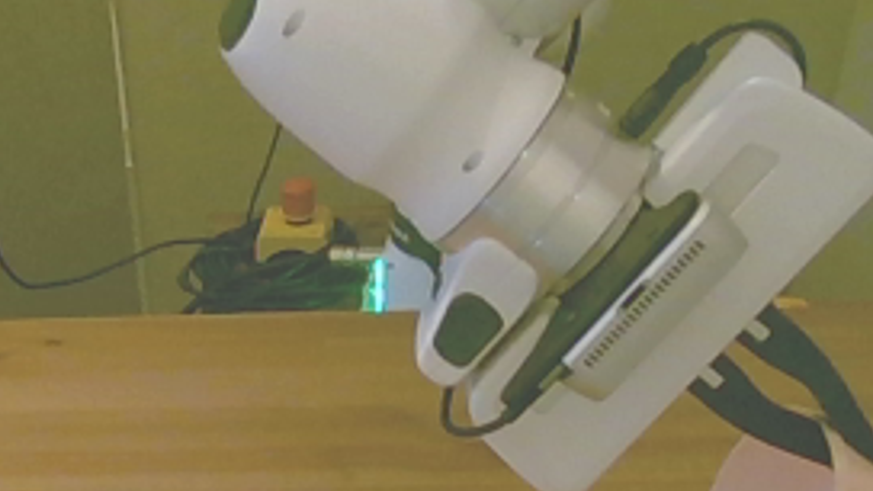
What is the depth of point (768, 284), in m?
0.518
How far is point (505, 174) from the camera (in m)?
0.502
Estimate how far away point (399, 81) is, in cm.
48.4
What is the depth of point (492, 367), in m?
0.538
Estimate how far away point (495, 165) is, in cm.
49.1
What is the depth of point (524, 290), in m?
0.511
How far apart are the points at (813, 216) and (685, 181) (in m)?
0.053
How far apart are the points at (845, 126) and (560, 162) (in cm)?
11.2
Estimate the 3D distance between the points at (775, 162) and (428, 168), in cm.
13.7
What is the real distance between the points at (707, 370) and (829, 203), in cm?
8.3
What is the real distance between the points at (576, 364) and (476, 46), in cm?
14.2
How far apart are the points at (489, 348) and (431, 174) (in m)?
0.078
